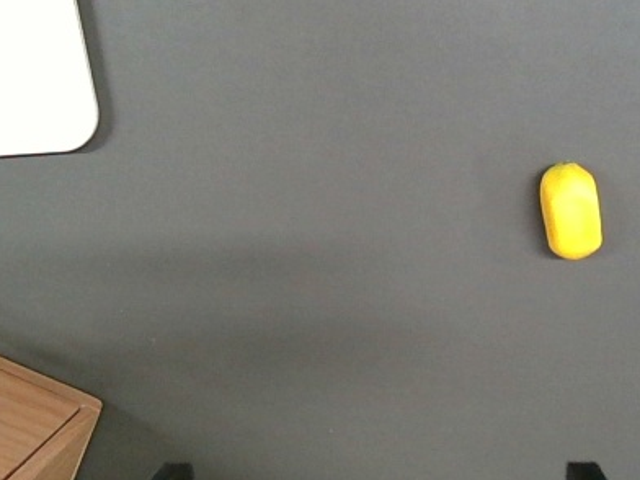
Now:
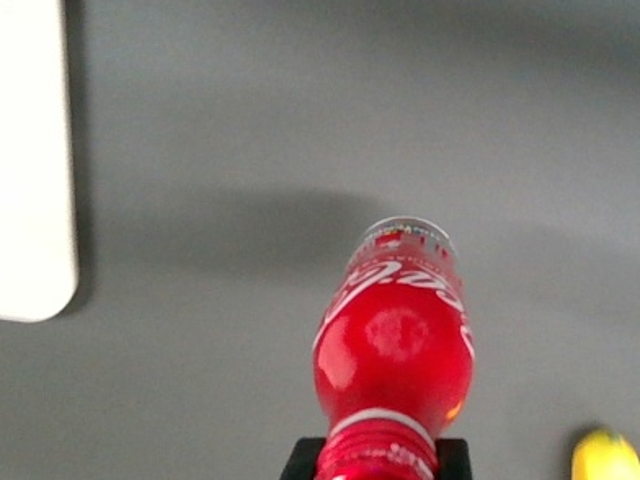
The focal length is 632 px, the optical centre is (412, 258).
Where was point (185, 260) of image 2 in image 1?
[181, 76]
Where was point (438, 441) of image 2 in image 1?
on the gripper
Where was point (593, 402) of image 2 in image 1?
[547, 143]
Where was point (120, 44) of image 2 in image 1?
out of view
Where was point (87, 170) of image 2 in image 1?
[91, 12]
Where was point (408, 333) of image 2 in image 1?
out of view
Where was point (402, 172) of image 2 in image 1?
out of view
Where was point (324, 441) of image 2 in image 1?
on the gripper
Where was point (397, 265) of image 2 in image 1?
out of view
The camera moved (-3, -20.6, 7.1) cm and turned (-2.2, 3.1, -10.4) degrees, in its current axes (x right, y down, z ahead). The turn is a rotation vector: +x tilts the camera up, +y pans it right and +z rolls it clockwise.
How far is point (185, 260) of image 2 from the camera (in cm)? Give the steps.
In image 1: (181, 76)
Lens distortion: small
Without the rotation = (181, 76) rotated by (2.2, -3.1, 10.4) degrees = (179, 2)
Parallax in y = 2 - 260 = -258 px
Pixels from centre = 2 - 258 = -256 px
Depth = (focal length × move down - pixels from centre × move ahead) / parallax = (632 × (-20.6) - (-256) × 7.1) / (-258) = (-13019.2 - (-1817.6)) / (-258) = -11201.6 / (-258) = 43.4 cm
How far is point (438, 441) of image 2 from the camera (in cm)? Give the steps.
In image 1: it moves with the camera, so can't triangulate
Depth ≈ 14.7 cm
